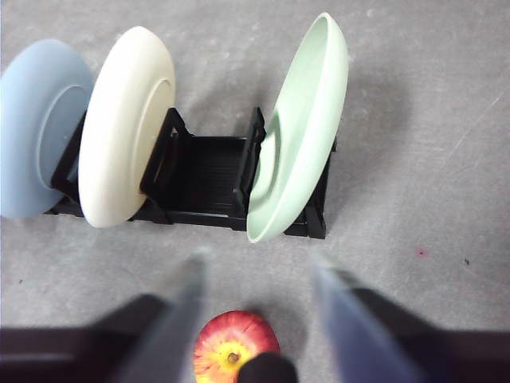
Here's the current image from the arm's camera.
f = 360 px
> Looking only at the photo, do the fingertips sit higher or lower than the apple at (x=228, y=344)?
In the photo, the fingertips appear higher than the apple at (x=228, y=344).
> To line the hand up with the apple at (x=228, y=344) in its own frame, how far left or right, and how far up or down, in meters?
It's 0.026 meters to the left and 0.146 meters down in the gripper's frame.
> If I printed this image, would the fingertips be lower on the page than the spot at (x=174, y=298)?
No.
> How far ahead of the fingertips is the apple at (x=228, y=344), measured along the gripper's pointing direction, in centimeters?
Still 10.8 centimeters.
